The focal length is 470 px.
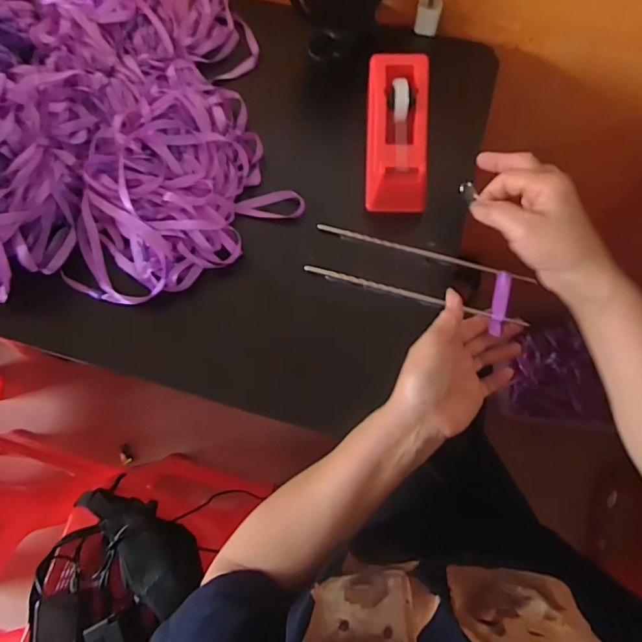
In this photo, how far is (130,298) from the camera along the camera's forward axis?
18.74 inches

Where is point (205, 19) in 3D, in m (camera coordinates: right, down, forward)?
(-0.142, -0.374, 0.584)

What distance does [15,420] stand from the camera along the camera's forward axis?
1.320 metres

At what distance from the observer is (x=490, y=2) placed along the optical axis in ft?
1.813

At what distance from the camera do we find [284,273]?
51.8 centimetres

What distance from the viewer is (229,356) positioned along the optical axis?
52.3 cm

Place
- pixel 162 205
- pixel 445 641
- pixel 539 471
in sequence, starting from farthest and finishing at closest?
pixel 539 471 > pixel 162 205 > pixel 445 641

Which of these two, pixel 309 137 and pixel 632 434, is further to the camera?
pixel 309 137

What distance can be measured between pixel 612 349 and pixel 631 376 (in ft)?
0.080

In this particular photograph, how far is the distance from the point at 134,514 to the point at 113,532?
0.117 ft

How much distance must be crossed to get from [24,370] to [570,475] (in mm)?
1447

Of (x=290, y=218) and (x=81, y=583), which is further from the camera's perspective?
(x=81, y=583)

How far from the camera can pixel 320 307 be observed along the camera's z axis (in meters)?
0.521

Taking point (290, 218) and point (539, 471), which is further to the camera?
point (539, 471)

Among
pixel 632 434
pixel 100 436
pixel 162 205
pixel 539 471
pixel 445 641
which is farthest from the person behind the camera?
pixel 100 436

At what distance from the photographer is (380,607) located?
1.034 feet

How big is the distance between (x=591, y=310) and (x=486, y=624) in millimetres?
241

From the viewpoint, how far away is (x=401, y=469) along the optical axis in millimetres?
397

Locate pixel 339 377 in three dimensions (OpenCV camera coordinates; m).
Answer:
(0.021, 0.063, 0.529)

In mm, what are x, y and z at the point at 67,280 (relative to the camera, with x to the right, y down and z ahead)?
(-259, -41, 482)

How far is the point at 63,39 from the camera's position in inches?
20.14

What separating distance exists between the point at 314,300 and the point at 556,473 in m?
0.876

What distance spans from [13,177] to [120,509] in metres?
0.463
